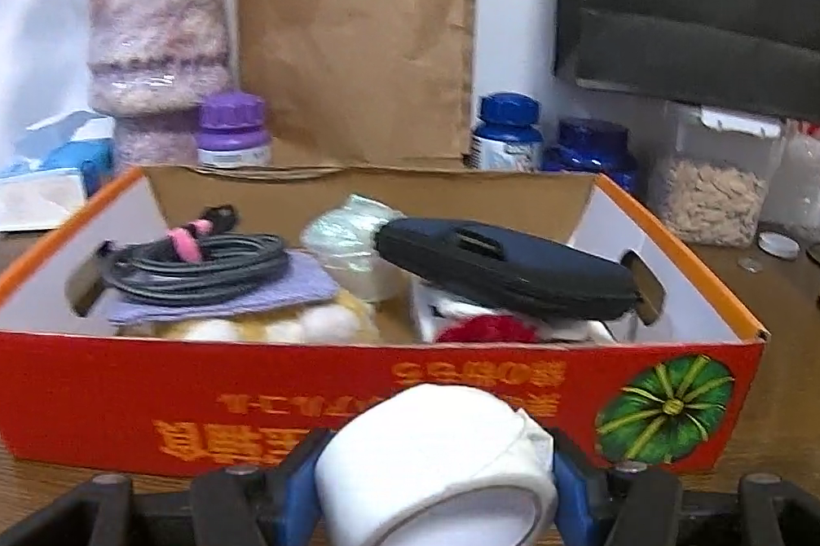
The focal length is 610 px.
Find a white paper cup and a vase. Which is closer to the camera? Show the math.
White paper cup: at (435, 466), depth ≈ 11.0 cm
Vase: at (158, 26), depth ≈ 41.9 cm
Compare the depths: 11.0 < 41.9
Closer to the camera: white paper cup
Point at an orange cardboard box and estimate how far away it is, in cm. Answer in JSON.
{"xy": [280, 409], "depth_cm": 21.0}
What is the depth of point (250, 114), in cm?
45.7
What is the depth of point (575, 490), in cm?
10.9
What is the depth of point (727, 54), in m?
0.419
